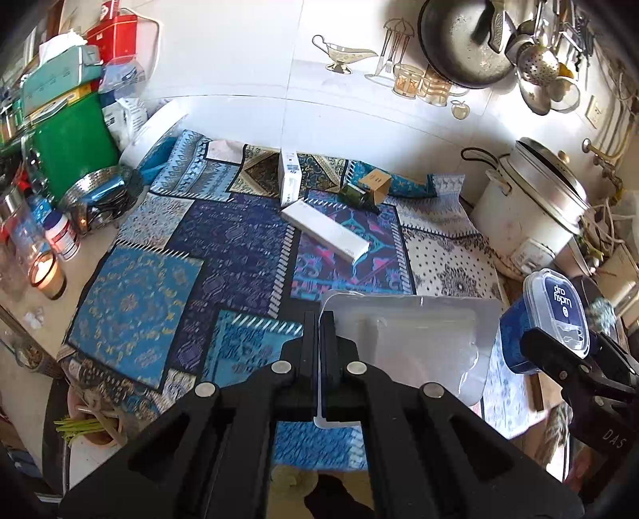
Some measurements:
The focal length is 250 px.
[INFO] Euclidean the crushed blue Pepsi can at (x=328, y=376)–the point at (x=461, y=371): No crushed blue Pepsi can visible
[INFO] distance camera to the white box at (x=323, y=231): 15.9 inches
